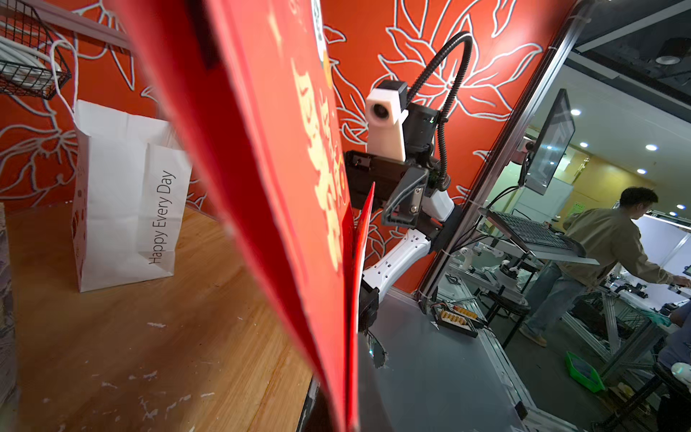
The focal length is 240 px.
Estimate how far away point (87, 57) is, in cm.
56.5
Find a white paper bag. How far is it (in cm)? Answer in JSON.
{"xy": [133, 165], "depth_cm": 41.3}
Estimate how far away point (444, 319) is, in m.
0.79
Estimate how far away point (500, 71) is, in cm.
66.7
